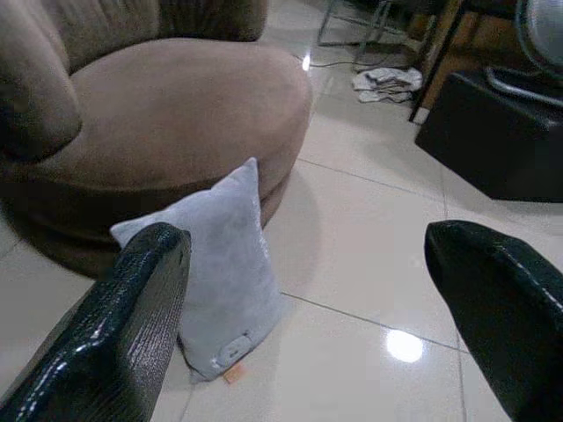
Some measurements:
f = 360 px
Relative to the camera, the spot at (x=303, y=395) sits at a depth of 0.717 metres.
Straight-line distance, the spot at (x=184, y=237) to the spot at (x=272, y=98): 0.723 metres.
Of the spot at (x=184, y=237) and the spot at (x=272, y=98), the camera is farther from the spot at (x=272, y=98).
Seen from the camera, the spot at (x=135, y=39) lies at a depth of 0.902 metres.
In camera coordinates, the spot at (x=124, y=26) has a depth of 0.865 metres.
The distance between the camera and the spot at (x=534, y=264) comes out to 0.070 metres.
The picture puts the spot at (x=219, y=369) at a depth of 0.679 metres.
